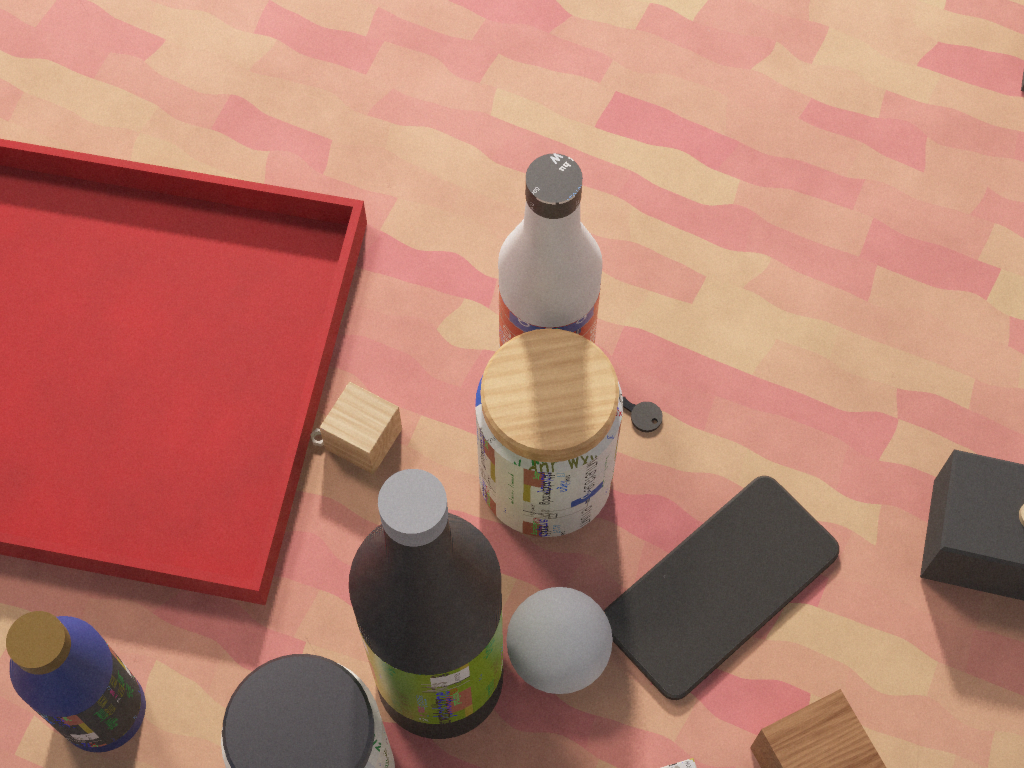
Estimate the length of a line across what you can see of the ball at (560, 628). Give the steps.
True size ≈ 6.0 cm
Endpoints: (560, 587), (560, 693)
Size in the image = 693 − 587 = 106 px
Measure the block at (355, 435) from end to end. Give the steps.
True size ≈ 4.5 cm
Endpoints: (343, 458), (378, 397)
Size in the image = √((378 − 343)² + (458 − 397)²) = 70 px
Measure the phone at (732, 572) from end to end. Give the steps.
True size ≈ 14.6 cm
Endpoints: (633, 663), (804, 508)
Size in the image = √((804 − 633)² + (663 − 508)²) = 231 px
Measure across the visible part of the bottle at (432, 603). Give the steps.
True size ≈ 7.3 cm
Endpoints: (352, 605), (501, 602)
Size in the image = √((501 − 352)² + (605 − 602)²) = 149 px
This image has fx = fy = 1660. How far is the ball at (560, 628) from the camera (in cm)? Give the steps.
Distance = focal length × true size ÷ size in the image = 1660 × 6.0 ÷ 106 = 94.0 cm
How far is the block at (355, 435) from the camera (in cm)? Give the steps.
Distance = focal length × true size ÷ size in the image = 1660 × 4.5 ÷ 70 = 106.7 cm
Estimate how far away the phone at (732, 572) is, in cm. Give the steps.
Distance = focal length × true size ÷ size in the image = 1660 × 14.6 ÷ 231 = 104.9 cm
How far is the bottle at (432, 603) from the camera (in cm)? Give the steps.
Distance = focal length × true size ÷ size in the image = 1660 × 7.3 ÷ 149 = 81.3 cm
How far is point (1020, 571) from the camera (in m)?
0.972
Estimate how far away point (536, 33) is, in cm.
118.8
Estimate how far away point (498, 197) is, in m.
1.132
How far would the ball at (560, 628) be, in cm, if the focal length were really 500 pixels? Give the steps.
Distance = focal length × true size ÷ size in the image = 500 × 6.0 ÷ 106 = 28.3 cm
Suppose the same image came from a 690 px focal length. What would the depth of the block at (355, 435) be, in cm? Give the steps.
Distance = focal length × true size ÷ size in the image = 690 × 4.5 ÷ 70 = 44.4 cm
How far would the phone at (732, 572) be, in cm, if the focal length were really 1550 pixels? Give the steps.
Distance = focal length × true size ÷ size in the image = 1550 × 14.6 ÷ 231 = 98.0 cm
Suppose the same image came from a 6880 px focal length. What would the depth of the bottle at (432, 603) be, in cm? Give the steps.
Distance = focal length × true size ÷ size in the image = 6880 × 7.3 ÷ 149 = 337.1 cm
